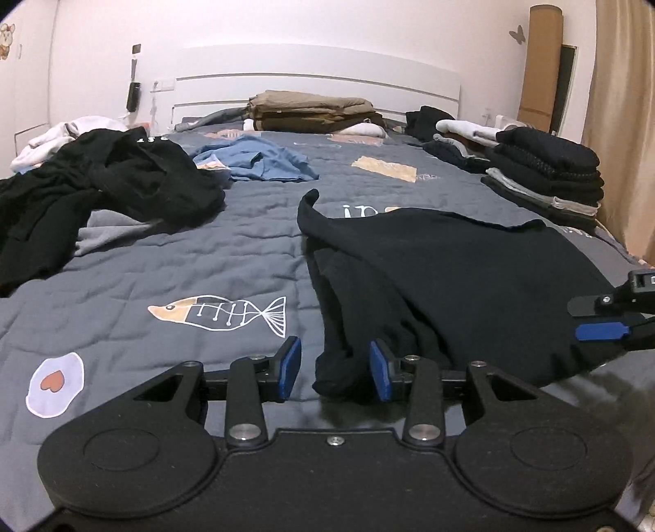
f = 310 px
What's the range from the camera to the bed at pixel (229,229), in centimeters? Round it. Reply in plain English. Relative to the camera, the bed at pixel (229,229) sits at a depth of 42cm.
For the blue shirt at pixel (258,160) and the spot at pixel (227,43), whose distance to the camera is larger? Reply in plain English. For the blue shirt at pixel (258,160) versus the spot at pixel (227,43), the deeper object is the spot at pixel (227,43).
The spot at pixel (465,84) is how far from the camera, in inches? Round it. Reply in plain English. Along the camera's viewing axis, the spot at pixel (465,84) is 64in out.
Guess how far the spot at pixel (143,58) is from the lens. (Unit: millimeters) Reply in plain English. The estimated depth of the spot at pixel (143,58) from the camera is 1251mm.
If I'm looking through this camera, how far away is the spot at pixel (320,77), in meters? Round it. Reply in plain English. The distance between the lens and the spot at pixel (320,77) is 1.48m.
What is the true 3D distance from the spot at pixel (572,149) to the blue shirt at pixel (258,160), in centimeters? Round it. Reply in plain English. The direct distance between the spot at pixel (572,149) and the blue shirt at pixel (258,160) works out to 85cm.
